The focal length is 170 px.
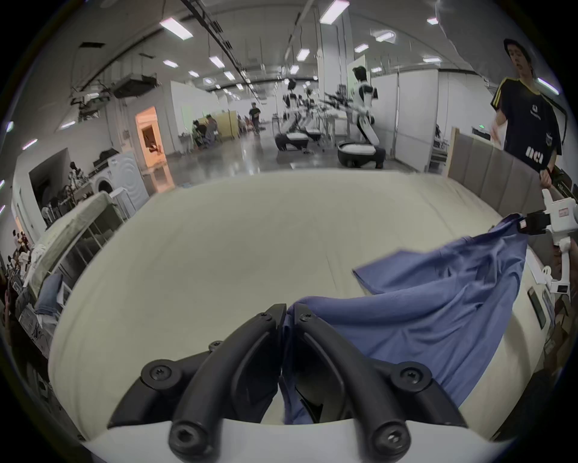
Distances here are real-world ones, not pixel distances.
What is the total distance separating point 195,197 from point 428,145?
119.00 inches

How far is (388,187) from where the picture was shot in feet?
2.162

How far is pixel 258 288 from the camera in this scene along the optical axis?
1.017ft

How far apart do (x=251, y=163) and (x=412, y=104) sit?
10.151 feet

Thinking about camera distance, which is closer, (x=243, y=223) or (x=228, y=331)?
(x=228, y=331)

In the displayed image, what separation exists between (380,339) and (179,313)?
0.340m

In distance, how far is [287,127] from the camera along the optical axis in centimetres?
321.1

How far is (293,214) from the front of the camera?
506mm

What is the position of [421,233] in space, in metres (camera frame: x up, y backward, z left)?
(-0.004, -0.400, -0.381)

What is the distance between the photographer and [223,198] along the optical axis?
25.12 inches

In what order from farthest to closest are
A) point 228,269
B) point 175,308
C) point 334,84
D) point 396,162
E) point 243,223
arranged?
1. point 334,84
2. point 396,162
3. point 243,223
4. point 228,269
5. point 175,308

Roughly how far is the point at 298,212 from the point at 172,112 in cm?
716.8

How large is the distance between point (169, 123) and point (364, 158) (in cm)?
672.9

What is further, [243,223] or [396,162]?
[396,162]

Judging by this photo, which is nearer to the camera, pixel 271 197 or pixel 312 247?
pixel 312 247

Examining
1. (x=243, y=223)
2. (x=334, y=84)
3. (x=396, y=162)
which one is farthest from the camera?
(x=334, y=84)

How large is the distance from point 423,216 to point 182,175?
3907 mm

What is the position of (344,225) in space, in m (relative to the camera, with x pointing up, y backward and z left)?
(0.020, -0.452, -0.150)

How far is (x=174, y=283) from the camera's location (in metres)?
0.317

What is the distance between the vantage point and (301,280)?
31.9 centimetres

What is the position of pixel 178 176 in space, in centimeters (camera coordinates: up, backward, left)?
(119.6, -302.2, 235.6)

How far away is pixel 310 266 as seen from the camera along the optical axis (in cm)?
34.5

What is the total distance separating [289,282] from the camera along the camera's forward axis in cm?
31.7
